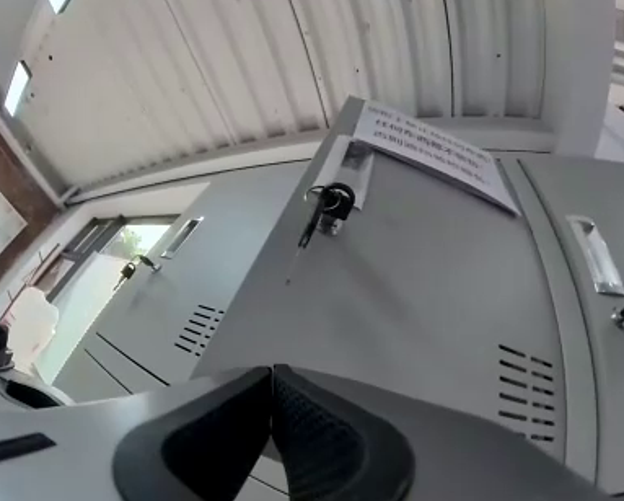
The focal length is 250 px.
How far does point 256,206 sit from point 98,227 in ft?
11.65

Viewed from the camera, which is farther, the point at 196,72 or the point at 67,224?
the point at 67,224

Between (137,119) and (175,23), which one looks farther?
(137,119)

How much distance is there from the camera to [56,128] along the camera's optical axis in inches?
75.41

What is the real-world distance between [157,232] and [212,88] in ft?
4.61

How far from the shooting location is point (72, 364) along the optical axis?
25.0cm

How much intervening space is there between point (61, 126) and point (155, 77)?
197.8cm

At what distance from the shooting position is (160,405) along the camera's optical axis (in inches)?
2.48

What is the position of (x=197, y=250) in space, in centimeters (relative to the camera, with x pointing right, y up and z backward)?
(-18.2, -0.1, -36.6)

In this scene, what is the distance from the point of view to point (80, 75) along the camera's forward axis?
4.497 ft

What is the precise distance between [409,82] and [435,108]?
20.1cm

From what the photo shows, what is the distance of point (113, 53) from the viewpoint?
121.4 centimetres

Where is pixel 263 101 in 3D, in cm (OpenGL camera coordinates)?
(-29.1, 95.4, -140.7)

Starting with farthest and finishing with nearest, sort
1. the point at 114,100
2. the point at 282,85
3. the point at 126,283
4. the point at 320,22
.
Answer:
the point at 114,100
the point at 282,85
the point at 320,22
the point at 126,283

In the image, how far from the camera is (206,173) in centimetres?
171.7

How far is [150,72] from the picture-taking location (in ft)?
4.37

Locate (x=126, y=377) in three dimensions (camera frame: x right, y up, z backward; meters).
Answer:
(-0.218, -0.157, -0.226)

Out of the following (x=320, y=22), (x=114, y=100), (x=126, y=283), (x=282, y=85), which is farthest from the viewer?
(x=114, y=100)

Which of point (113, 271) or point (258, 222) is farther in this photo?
point (113, 271)

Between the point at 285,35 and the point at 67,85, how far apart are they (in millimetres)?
2384

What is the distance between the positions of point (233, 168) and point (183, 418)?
1765 mm

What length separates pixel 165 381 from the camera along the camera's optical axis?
218 millimetres

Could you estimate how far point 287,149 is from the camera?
1409 mm
